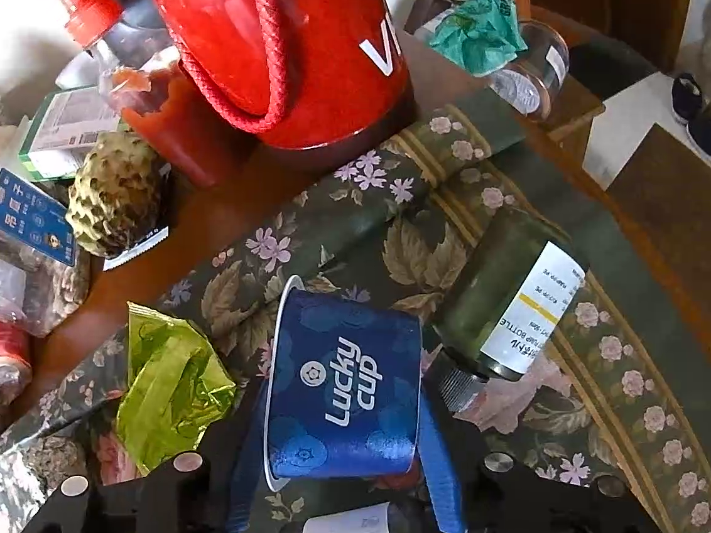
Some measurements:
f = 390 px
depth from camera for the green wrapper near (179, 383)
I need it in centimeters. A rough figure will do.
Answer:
17 centimeters
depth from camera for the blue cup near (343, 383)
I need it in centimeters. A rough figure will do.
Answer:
11 centimeters
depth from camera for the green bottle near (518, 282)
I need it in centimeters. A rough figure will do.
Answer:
11 centimeters
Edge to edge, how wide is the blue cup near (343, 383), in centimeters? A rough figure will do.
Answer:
4 centimeters
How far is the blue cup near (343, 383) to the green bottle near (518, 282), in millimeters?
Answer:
61 millimeters
